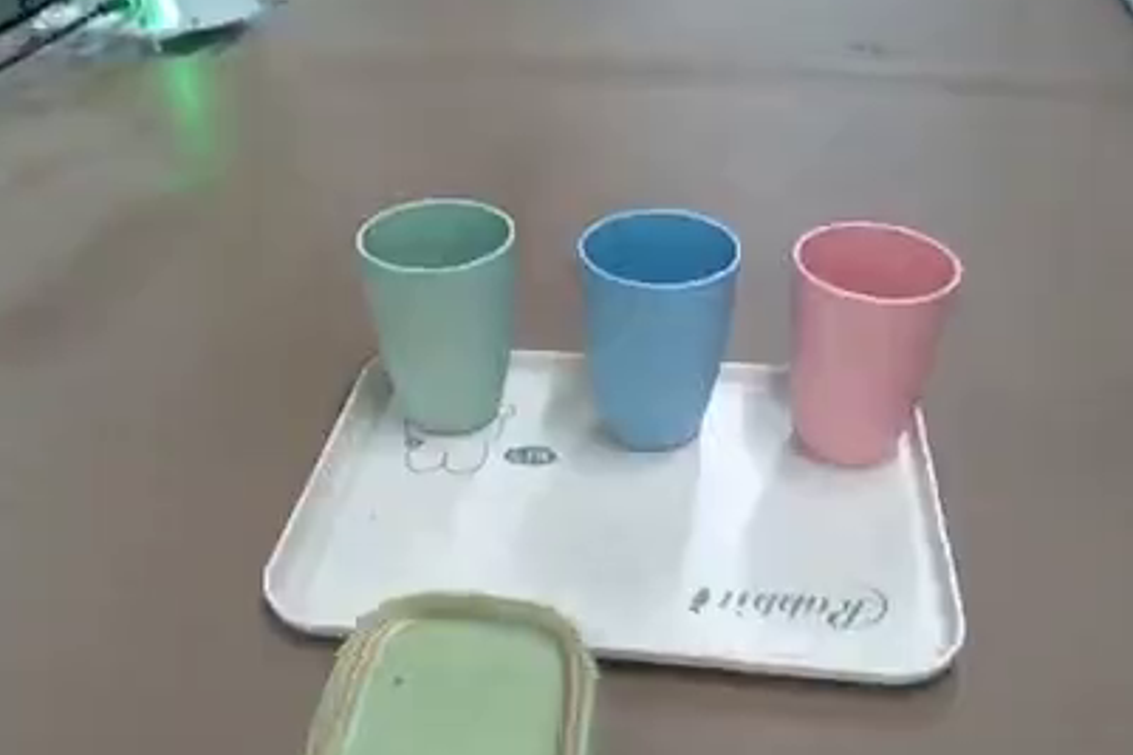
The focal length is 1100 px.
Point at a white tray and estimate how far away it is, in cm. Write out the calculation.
Location: (733, 552)
Edge pixels: (310, 479), (946, 537)
Apparent size = sqrt((946 - 310)**2 + (537 - 479)**2) = 639 px
True size ~ 30.9 cm
Depth = focal length * true size / apparent size = 1100 * 30.9 / 639 = 53.2 cm
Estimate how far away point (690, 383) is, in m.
0.540
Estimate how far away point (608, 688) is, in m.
0.450
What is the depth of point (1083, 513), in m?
0.530
